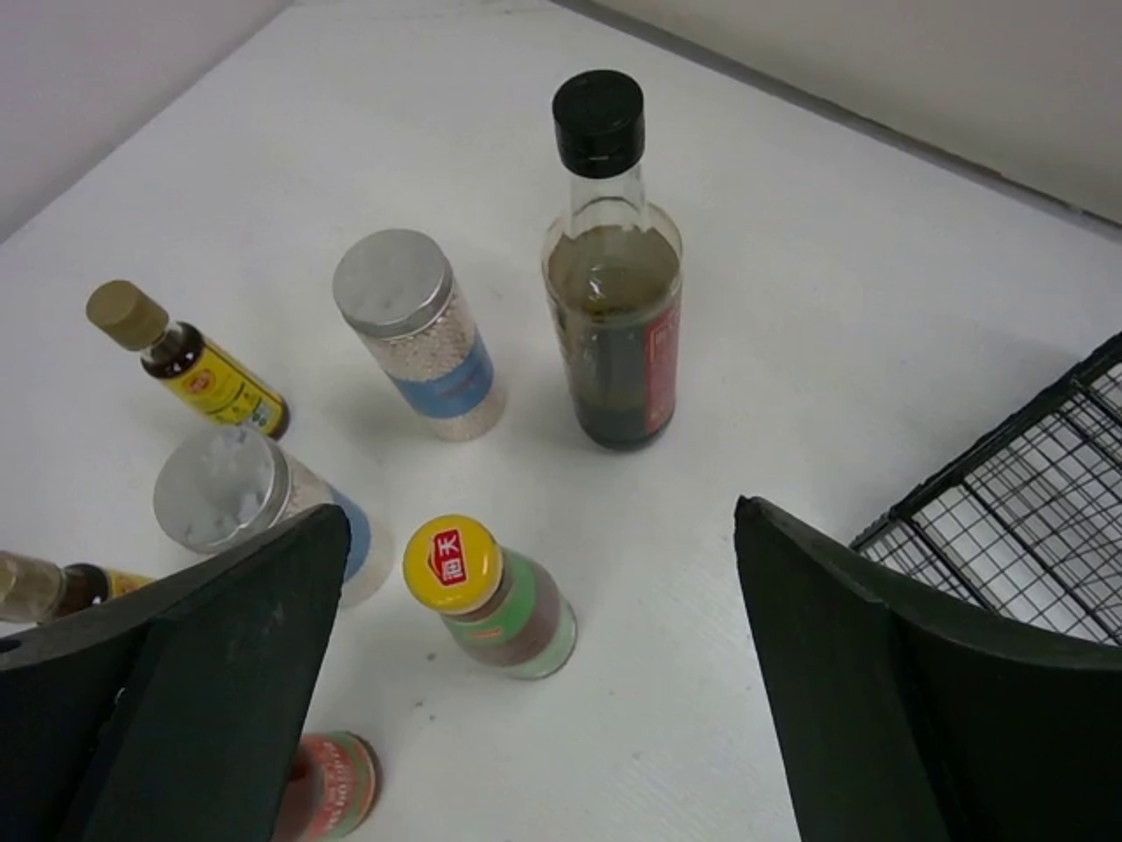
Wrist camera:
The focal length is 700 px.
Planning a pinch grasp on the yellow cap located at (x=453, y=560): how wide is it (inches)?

1.3in

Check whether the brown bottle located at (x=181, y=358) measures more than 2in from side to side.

no

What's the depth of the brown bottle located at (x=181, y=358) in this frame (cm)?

37.8cm

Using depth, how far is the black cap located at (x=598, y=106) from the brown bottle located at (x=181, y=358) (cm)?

27.5cm

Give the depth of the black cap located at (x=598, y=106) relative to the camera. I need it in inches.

9.1in

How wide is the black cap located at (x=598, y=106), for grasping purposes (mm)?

29mm

